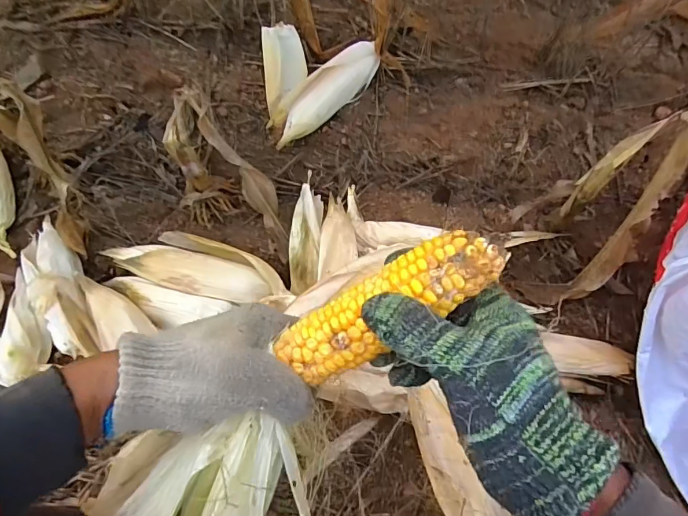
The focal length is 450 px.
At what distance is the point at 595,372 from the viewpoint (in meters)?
0.671

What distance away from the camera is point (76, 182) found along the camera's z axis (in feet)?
2.623

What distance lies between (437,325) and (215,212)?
646 mm

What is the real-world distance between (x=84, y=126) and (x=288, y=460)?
89.7 cm

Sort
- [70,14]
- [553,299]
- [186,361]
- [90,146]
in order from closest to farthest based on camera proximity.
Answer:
[186,361] → [553,299] → [90,146] → [70,14]

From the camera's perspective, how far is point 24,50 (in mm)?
935

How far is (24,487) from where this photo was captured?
0.730ft

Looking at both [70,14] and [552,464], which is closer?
[552,464]

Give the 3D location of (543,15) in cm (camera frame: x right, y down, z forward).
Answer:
(41.7, -50.7, 94.1)

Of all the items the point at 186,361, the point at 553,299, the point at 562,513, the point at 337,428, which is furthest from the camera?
the point at 553,299

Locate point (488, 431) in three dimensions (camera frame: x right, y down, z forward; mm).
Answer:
(67, 80, 208)

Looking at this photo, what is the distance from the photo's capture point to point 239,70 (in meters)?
0.888

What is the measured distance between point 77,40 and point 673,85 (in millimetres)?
1193

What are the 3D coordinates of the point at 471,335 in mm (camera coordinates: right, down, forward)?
(65, 39, 228)

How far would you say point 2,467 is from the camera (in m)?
0.211

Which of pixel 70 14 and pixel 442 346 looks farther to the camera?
pixel 70 14

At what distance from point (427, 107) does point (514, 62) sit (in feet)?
0.741

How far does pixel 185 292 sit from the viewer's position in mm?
706

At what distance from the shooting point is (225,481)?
23.9 centimetres

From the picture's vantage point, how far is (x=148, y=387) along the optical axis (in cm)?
23.4

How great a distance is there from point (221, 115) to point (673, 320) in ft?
2.642

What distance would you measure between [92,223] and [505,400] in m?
0.787

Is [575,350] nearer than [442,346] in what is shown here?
No
